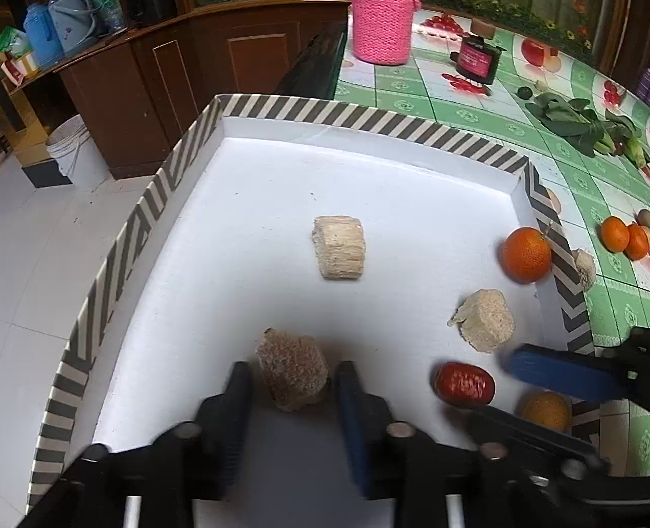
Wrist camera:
Where in the image can you see an orange?
=> <526, 254>
distance from camera to the white bucket?
=> 1137 mm
Give a pixel on the red date, and its distance along the optical axis in millimetres.
=> <464, 385>, 115 mm
Point to a dark jar, then give the depth in millimetres.
=> <477, 56>, 312 mm
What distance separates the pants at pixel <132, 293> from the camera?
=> I can't see the pants here.
Quick one: depth of the spot at pixel <337, 479>?
=> 102 mm
Looking at this photo, what's the depth of the spot at pixel <378, 282>?
=> 153 mm
